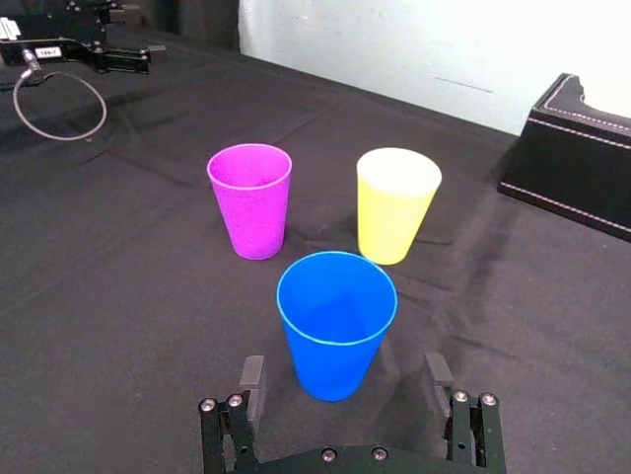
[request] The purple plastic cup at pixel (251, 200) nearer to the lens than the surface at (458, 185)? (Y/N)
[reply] Y
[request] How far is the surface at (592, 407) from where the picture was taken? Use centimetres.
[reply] about 24.8 cm
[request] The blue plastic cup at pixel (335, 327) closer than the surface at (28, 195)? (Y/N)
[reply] Y
